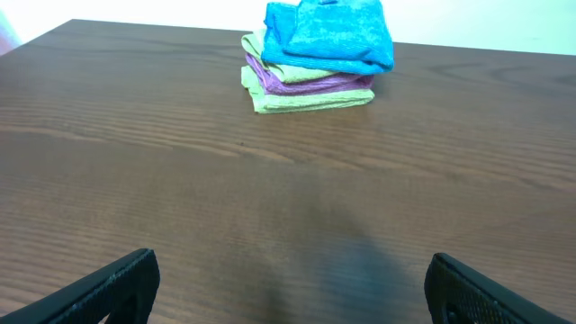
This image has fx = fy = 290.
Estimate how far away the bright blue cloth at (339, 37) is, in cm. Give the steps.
Physical size ≈ 14.3 cm
Endpoints: (265, 37), (390, 37)
Apparent size = 390 - 265 = 125 px
Distance = focal length · physical size / apparent size = 290 · 14.3 / 125 = 33.2 cm
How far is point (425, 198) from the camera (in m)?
0.285
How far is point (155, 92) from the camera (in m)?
0.410
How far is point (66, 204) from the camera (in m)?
0.271
